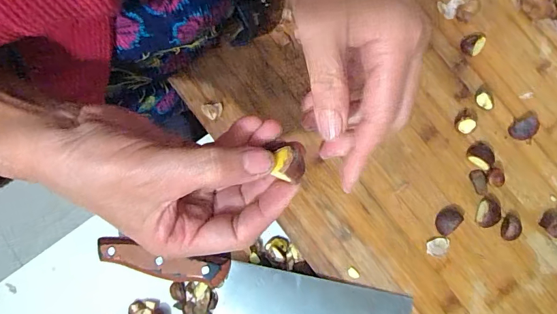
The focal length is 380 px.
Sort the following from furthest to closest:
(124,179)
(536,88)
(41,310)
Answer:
(41,310), (536,88), (124,179)

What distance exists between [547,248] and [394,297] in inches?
6.46

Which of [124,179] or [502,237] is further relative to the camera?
[502,237]

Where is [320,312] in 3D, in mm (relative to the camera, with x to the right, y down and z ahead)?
(41, 150, 358)

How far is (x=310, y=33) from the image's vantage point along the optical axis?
193 millimetres

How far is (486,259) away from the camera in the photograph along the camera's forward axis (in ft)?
1.205

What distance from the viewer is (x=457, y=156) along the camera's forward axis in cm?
38.5

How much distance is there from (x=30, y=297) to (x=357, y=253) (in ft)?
1.196

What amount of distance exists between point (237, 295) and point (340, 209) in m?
0.130

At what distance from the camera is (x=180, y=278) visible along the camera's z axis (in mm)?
357

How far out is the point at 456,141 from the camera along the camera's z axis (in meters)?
0.389

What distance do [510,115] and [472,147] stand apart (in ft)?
0.195

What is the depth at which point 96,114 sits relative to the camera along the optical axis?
0.706 feet

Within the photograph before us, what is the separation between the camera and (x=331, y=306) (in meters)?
0.360

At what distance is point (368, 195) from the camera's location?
1.246 feet

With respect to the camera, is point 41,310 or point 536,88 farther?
point 41,310

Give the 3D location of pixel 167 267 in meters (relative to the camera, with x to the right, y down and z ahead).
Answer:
(-0.102, 0.103, 0.356)

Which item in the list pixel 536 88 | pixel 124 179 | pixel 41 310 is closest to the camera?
pixel 124 179

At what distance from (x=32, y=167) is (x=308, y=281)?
25.3cm

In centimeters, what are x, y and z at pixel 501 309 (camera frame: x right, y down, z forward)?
(21.9, 15.0, 35.7)

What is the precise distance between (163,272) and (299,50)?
0.854ft

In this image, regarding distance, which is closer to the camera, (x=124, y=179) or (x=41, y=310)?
(x=124, y=179)

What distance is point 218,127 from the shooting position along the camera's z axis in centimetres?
39.5
